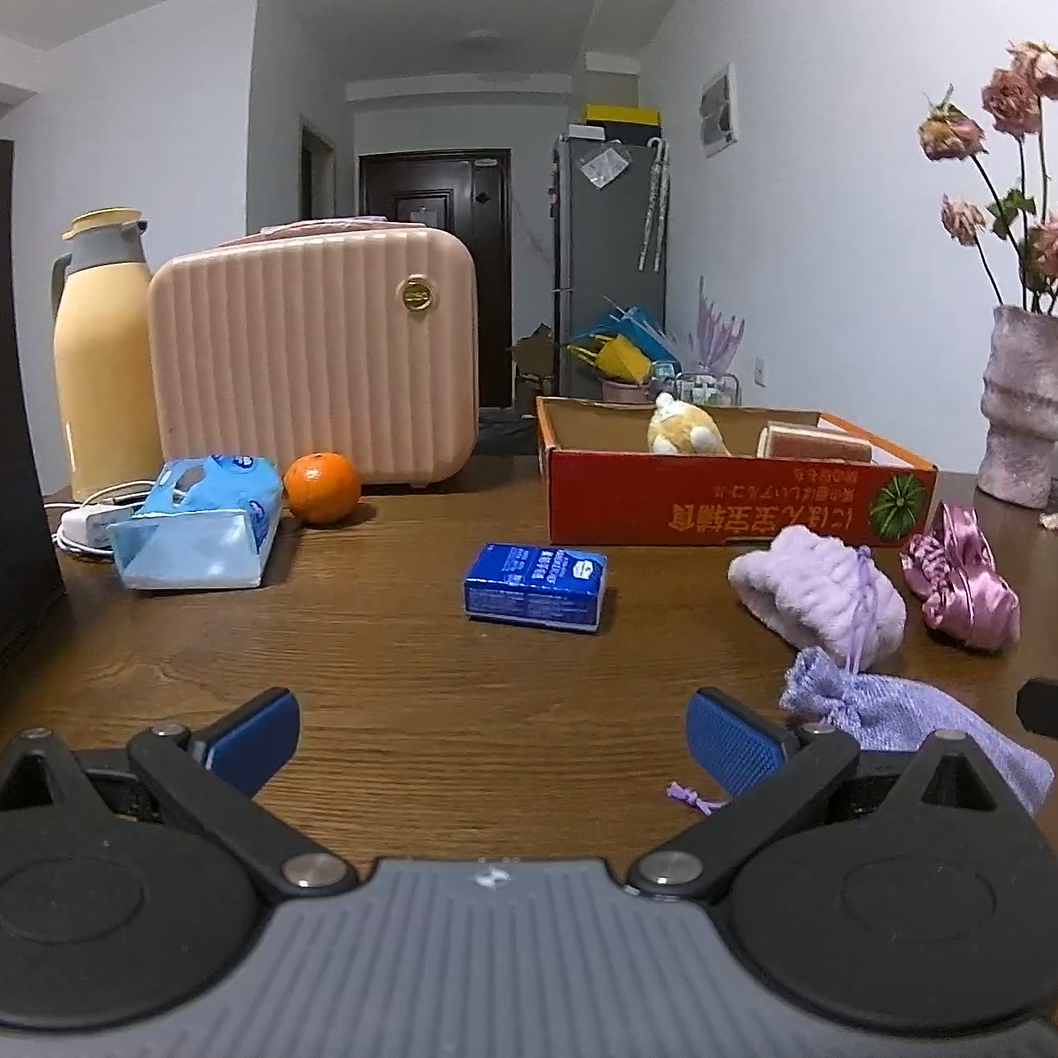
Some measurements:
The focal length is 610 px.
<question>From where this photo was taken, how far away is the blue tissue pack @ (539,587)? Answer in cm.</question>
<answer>Approximately 32.1cm.</answer>
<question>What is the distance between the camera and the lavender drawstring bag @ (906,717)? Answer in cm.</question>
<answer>The lavender drawstring bag @ (906,717) sits about 18.4cm away.</answer>
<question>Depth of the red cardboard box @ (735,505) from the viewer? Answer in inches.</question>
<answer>Approximately 16.4in.</answer>
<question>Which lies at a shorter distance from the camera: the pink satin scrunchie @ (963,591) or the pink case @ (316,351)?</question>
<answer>The pink satin scrunchie is nearer the lens.</answer>
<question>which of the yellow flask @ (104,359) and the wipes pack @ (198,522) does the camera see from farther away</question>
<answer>I think the yellow flask.</answer>
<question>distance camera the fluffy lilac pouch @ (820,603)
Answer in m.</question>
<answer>Estimated at 0.268m.</answer>
